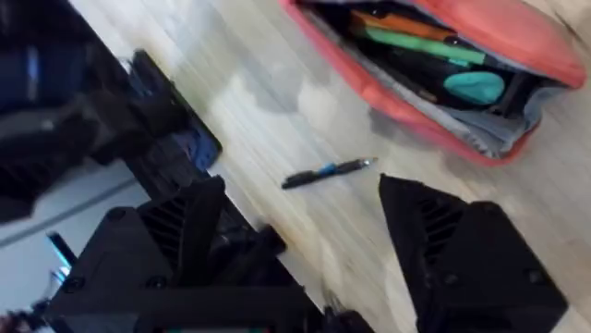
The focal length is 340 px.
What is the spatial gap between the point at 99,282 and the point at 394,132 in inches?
11.60

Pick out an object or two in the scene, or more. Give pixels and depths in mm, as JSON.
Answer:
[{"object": "green pen", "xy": [420, 43], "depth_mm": 259}]

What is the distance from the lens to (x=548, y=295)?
0.099 m

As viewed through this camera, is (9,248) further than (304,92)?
Yes

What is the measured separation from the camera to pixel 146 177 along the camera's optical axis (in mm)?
2852

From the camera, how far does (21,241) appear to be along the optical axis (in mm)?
2162

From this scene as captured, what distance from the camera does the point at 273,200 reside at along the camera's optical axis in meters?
0.491

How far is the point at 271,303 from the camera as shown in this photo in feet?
0.316

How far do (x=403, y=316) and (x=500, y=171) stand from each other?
0.789 ft

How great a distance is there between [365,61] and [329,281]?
0.346 metres

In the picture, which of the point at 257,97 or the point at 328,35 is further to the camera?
the point at 257,97

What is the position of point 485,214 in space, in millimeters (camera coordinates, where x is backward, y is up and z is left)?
(-133, -21, -73)

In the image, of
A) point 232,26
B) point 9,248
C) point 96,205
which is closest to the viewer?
point 232,26

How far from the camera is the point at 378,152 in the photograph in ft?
1.194

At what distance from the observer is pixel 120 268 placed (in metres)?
0.112

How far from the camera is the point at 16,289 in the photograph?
2049 millimetres

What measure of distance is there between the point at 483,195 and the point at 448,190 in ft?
0.103

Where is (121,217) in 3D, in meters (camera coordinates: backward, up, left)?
(-0.137, -0.023, 0.072)
